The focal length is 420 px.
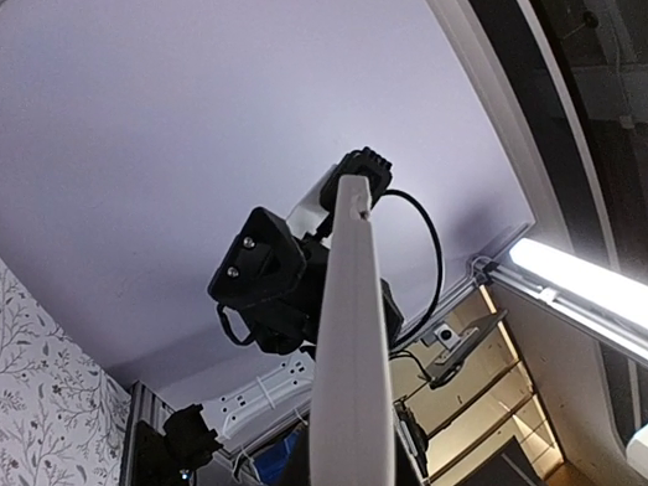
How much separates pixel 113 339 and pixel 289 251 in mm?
653

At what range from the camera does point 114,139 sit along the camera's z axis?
64.5cm

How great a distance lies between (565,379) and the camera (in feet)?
13.467

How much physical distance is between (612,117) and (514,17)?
82.1 cm

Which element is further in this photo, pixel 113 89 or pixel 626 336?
pixel 113 89

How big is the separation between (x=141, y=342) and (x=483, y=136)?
815 millimetres

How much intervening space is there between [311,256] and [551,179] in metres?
2.932

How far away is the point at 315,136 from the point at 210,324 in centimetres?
40.4

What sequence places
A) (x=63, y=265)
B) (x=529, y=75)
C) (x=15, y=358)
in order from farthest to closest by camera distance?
(x=529, y=75) → (x=63, y=265) → (x=15, y=358)

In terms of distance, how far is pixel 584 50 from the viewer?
1.941m

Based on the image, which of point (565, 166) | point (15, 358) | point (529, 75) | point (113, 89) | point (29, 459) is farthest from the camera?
point (565, 166)

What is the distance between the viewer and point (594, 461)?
4397 mm

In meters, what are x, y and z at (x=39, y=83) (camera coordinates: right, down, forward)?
(-0.492, -0.266, 0.578)

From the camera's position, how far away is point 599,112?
2.027 meters

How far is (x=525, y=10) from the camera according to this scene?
167.6cm

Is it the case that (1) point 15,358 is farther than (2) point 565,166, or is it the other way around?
(2) point 565,166

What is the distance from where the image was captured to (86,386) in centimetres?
60.6

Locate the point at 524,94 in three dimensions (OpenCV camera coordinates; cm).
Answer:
(130.7, -96.7, 243.3)

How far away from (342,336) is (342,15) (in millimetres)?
752

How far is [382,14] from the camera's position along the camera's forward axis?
2.325ft

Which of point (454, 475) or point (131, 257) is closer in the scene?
point (131, 257)

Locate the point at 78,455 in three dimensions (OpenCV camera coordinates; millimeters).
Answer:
(-343, 295, 472)

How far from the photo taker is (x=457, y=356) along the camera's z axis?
31.45 inches
